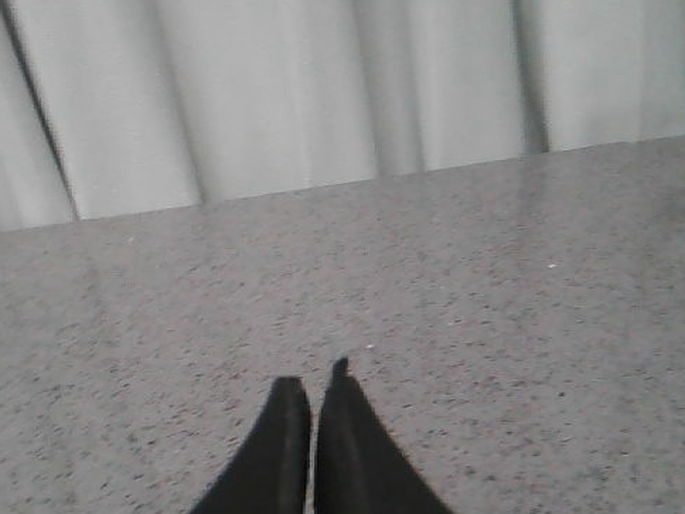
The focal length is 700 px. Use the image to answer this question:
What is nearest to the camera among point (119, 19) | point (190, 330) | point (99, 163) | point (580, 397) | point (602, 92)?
point (580, 397)

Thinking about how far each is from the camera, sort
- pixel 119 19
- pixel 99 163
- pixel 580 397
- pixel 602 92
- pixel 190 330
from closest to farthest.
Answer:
pixel 580 397, pixel 190 330, pixel 119 19, pixel 99 163, pixel 602 92

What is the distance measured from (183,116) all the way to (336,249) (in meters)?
0.201

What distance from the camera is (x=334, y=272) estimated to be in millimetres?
463

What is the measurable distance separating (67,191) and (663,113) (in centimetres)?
52.5

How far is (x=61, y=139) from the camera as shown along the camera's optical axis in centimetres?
55.9

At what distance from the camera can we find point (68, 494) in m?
0.305

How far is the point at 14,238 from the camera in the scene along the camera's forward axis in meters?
0.569

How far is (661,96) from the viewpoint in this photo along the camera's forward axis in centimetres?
62.3

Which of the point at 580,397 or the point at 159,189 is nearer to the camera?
the point at 580,397

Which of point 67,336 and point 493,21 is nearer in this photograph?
point 67,336

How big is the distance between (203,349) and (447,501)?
170 mm

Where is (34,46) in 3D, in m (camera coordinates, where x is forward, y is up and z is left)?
(0.525, 0.162, 0.236)

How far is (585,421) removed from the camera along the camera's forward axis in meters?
0.317

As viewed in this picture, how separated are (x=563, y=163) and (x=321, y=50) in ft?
0.744

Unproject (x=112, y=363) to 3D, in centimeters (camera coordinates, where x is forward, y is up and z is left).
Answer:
(39.2, -6.0, 13.0)

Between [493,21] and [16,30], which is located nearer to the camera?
[16,30]

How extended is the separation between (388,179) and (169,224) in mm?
191

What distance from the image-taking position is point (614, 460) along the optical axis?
0.970ft

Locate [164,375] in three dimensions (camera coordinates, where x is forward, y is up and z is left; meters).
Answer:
(0.377, -0.064, 0.096)

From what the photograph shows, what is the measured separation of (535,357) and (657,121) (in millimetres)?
368

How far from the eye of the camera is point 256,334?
40.4 centimetres

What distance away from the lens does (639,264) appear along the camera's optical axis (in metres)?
0.435
